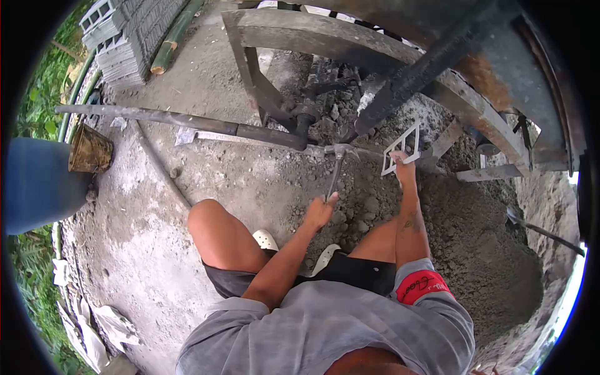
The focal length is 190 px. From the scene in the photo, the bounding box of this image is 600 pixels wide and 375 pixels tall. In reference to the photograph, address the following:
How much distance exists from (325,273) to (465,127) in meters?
0.834

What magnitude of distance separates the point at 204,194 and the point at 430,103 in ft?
4.237

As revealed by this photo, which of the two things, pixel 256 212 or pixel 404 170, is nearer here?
pixel 404 170

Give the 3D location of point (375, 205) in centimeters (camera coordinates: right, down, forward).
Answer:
(31.9, 2.8, 75.6)

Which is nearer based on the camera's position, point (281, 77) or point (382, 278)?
point (382, 278)

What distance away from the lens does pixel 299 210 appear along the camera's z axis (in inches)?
31.03

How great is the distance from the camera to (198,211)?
391mm

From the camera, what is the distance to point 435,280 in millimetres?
253

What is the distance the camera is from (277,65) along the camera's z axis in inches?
29.30

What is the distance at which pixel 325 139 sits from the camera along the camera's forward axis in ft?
2.372

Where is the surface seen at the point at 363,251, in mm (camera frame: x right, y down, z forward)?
(186, 153, 518)

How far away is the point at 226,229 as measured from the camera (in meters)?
0.399

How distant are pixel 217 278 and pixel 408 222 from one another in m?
0.481

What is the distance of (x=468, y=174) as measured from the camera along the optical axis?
2.220 feet

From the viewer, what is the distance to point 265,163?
0.781m

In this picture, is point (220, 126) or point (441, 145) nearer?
point (220, 126)

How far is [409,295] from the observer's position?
0.855ft

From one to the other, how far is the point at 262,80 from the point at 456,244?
3.126 feet

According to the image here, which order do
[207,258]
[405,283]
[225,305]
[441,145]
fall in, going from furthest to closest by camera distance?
1. [441,145]
2. [207,258]
3. [405,283]
4. [225,305]

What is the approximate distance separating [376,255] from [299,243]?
0.740 feet

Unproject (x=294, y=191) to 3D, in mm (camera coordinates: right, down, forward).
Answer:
(-17, -27, 789)

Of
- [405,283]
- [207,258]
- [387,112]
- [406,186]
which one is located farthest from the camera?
[406,186]

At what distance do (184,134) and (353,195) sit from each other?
802mm
